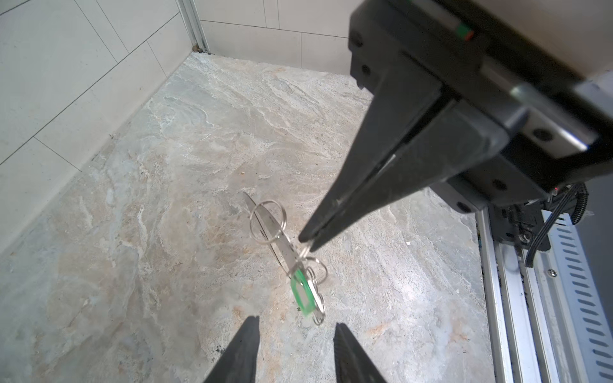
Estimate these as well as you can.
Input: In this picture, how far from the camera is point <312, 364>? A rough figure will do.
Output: 26 cm
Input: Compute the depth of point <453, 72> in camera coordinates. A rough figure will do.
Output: 7 cm
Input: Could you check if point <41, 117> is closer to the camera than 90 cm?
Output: yes
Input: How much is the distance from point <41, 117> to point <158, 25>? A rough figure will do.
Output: 33 cm
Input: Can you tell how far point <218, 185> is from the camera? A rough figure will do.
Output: 39 cm
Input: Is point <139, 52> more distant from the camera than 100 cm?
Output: no
